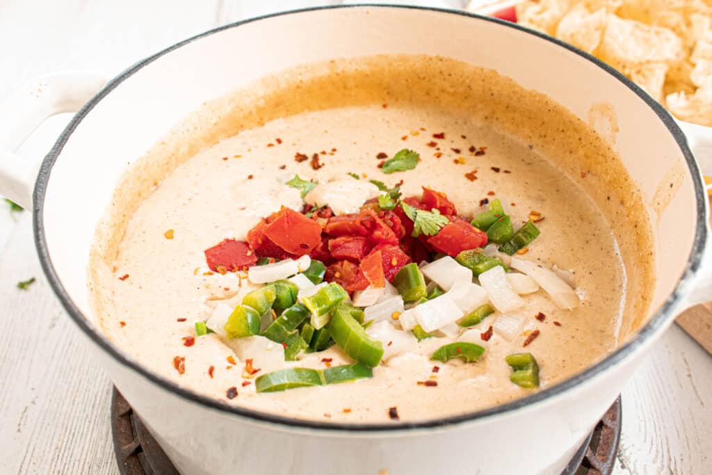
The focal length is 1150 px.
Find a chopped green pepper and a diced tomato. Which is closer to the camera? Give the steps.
Chopped green pepper: pixel (288, 380), depth ≈ 38.0 cm
Diced tomato: pixel (457, 238), depth ≈ 43.8 cm
Compare the depths: 38.0 < 43.8
Closer to the camera: chopped green pepper
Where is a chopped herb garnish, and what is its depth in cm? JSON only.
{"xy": [425, 220], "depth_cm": 43.8}
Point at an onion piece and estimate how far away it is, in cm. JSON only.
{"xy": [548, 283], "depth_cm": 42.2}
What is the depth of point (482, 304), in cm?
41.2
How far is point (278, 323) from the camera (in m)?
0.402
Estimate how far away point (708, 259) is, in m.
0.354
